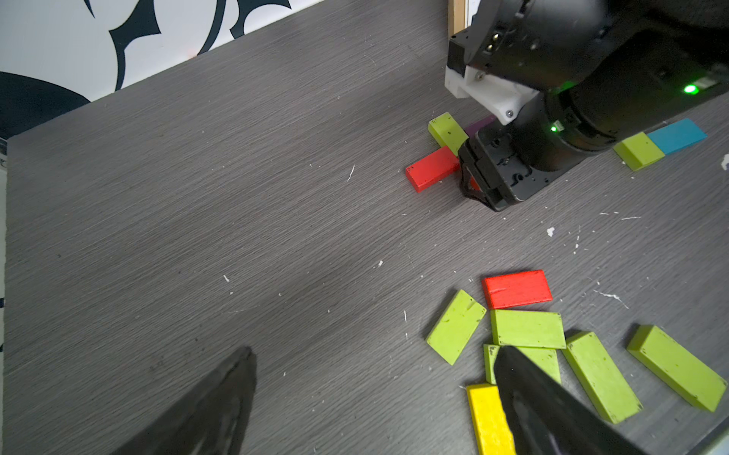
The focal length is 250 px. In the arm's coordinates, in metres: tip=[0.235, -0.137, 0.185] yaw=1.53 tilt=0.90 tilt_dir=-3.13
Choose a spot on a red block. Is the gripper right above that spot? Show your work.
Red block: pixel (515, 289)
Spot straight below the gripper: (385, 350)
Offset right in the image ≈ 0.130 m
Offset up in the image ≈ 0.051 m
Image right, in the arm's axes = (cos(yaw), sin(yaw)) = (cos(1.53), sin(1.53)) = (0.041, 0.999)
Image up, in the arm's axes = (-sin(yaw), cos(yaw)) = (-0.999, 0.041)
Move = offset right * image right + offset up * image up = 0.130 * (0.041, 0.999) + 0.051 * (-0.999, 0.041) = (-0.046, 0.132) m
Target = tip + move = (0.235, -0.137) + (-0.046, 0.132) = (0.189, -0.005) m
Length of the move = sqrt((-0.046)^2 + 0.132^2) = 0.140 m
Lined up (within 0.02 m)? 0.140 >= 0.02, so no
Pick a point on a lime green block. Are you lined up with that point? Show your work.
Lime green block: pixel (613, 399)
Spot straight below the gripper: (385, 350)
Offset right in the image ≈ 0.192 m
Offset up in the image ≈ -0.035 m
Image right, in the arm's axes = (cos(yaw), sin(yaw)) = (cos(1.53), sin(1.53)) = (0.041, 0.999)
Image up, in the arm's axes = (-sin(yaw), cos(yaw)) = (-0.999, 0.041)
Move = offset right * image right + offset up * image up = 0.192 * (0.041, 0.999) + (-0.035) * (-0.999, 0.041) = (0.043, 0.190) m
Target = tip + move = (0.235, -0.137) + (0.043, 0.190) = (0.278, 0.053) m
Length of the move = sqrt(0.043^2 + 0.190^2) = 0.195 m
Lined up (within 0.02 m)? 0.195 >= 0.02, so no
